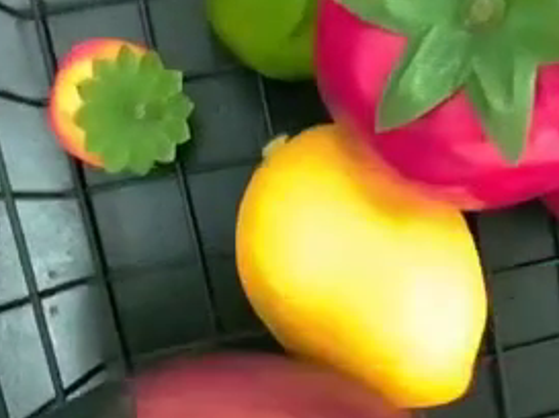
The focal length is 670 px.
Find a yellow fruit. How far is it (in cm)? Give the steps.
Location: (355, 253)
Edges: (246, 190), (476, 352)
Apparent size = sqrt((476 - 246)^2 + (352 - 190)^2) = 281 px
Physical size: about 6.9 cm
Depth = focal length * physical size / apparent size = 670 * 6.9 / 281 = 16.5 cm
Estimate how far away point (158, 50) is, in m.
0.19
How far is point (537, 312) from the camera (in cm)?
21.9
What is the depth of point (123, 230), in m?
0.20
